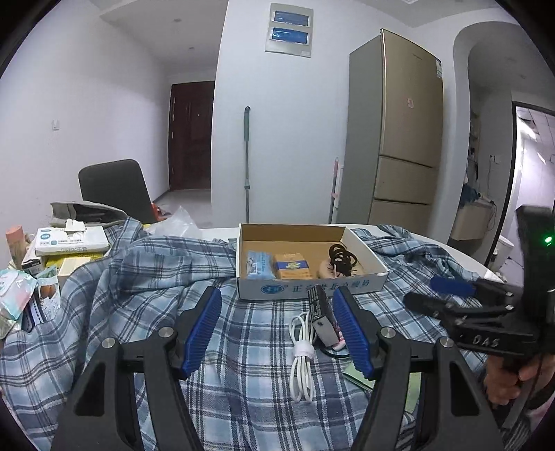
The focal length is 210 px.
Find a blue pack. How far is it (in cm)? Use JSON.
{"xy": [258, 264], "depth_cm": 32.2}
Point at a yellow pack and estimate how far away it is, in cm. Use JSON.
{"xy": [291, 265], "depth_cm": 34.6}
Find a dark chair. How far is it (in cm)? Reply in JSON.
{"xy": [118, 189], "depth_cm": 72.0}
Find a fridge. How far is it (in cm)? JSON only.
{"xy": [399, 132], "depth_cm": 93.8}
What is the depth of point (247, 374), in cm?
18.3
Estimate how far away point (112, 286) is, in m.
0.212
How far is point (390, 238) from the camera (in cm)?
46.5
